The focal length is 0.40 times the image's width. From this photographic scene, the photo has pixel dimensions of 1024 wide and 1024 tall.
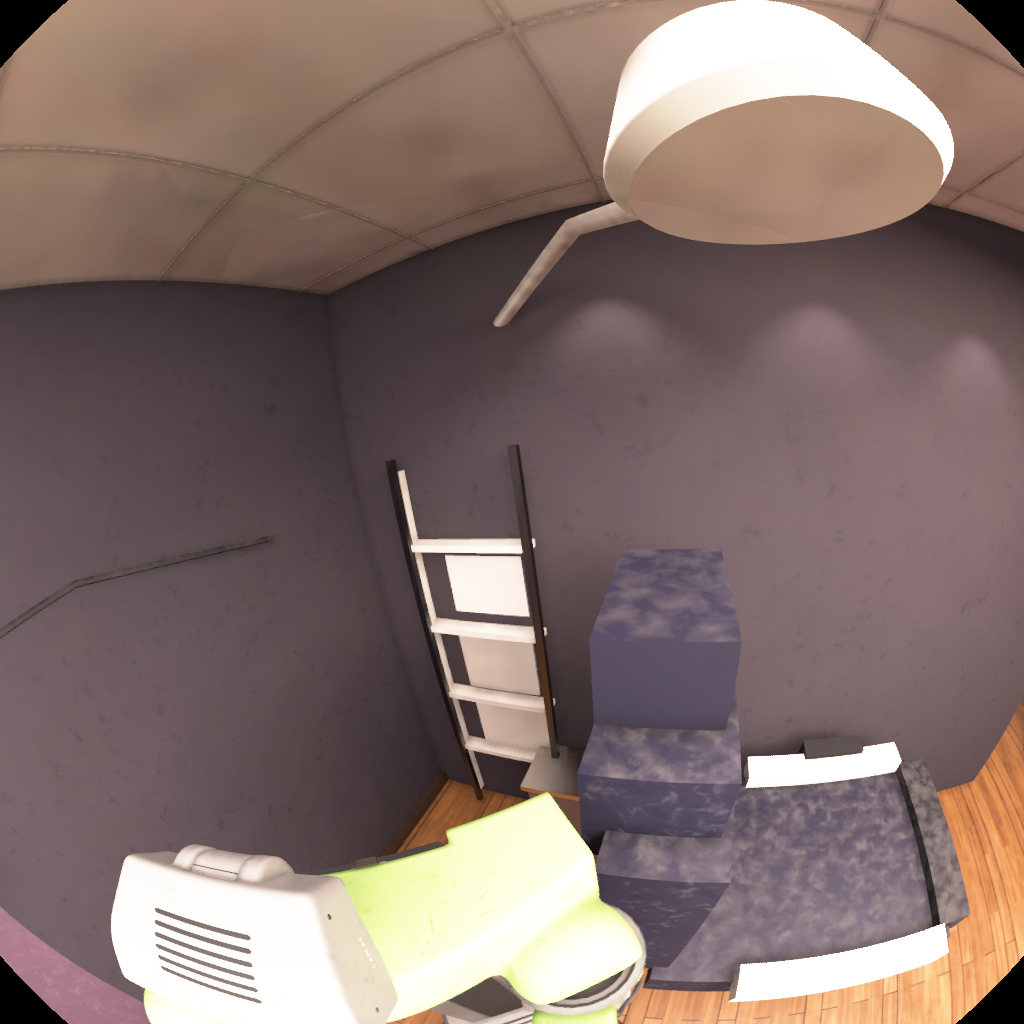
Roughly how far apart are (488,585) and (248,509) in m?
0.891

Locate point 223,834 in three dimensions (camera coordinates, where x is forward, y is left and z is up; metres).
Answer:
(0.801, 0.951, -1.063)

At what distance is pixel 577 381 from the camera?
3.823ft

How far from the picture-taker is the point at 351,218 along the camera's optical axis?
0.854 m

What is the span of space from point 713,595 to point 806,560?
2.556 ft

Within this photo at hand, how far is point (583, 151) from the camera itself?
686 mm

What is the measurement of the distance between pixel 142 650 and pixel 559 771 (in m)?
1.572

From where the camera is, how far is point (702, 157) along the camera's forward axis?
0.204 metres

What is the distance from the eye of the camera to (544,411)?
123.1 cm

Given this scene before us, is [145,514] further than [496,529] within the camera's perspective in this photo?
No

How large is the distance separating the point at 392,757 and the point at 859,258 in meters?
2.664

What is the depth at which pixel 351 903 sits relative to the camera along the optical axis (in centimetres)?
14.8

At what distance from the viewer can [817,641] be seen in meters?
1.076

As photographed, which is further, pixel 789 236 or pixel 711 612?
pixel 711 612

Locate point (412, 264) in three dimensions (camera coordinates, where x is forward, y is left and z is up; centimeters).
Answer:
(123.8, 35.3, 87.9)

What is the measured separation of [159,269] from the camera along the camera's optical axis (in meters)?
0.690

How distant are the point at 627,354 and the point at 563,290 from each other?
0.275m

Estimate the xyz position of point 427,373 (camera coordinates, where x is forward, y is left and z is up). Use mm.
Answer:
(1341, 293, 480)

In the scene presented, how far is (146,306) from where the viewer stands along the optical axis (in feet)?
2.379

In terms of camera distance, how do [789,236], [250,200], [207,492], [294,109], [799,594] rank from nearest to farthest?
[789,236] < [294,109] < [250,200] < [207,492] < [799,594]

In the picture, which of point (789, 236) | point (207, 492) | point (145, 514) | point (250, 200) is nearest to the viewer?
point (789, 236)

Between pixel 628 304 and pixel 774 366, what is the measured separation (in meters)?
0.456

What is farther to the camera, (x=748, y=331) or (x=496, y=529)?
(x=496, y=529)
